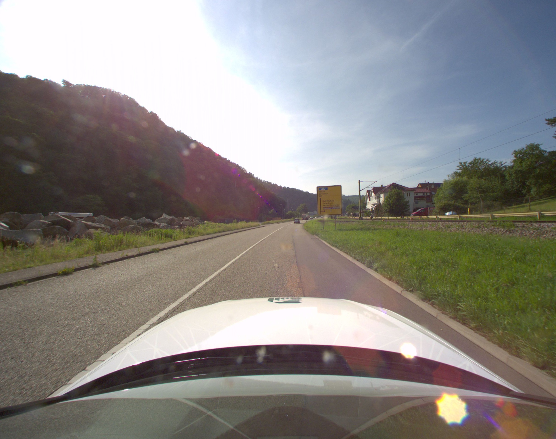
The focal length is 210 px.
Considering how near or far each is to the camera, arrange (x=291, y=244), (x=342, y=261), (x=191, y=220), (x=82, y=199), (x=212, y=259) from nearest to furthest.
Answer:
1. (x=342, y=261)
2. (x=212, y=259)
3. (x=291, y=244)
4. (x=191, y=220)
5. (x=82, y=199)

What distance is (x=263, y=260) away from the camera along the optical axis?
788cm

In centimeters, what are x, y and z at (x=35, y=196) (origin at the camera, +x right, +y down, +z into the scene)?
(-7053, -626, 5948)

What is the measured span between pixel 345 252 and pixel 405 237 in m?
2.94

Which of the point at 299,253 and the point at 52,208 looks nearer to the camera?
the point at 299,253

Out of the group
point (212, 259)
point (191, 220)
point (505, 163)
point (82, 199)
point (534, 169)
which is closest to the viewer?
point (212, 259)

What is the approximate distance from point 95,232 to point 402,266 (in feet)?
48.9

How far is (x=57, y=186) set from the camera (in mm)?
71634

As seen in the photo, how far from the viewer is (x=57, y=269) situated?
621cm

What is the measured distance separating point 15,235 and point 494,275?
51.6ft

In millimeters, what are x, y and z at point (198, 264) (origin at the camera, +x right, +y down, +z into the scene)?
(-2955, 1607, 7351)

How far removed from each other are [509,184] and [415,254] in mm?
49496

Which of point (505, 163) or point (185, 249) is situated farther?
point (505, 163)

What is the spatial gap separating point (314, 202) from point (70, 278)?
1875cm

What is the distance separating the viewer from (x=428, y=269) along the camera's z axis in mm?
4689

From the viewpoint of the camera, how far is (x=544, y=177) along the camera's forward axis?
33.9 m

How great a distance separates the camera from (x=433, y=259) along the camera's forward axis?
206 inches

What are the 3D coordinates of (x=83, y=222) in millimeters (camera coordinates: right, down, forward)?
(-11856, 263, 12447)

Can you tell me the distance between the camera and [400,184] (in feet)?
242

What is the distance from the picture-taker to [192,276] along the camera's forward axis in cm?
567

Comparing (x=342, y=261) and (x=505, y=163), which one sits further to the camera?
(x=505, y=163)

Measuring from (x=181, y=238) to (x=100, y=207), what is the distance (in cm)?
8640

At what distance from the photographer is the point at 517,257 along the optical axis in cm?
472
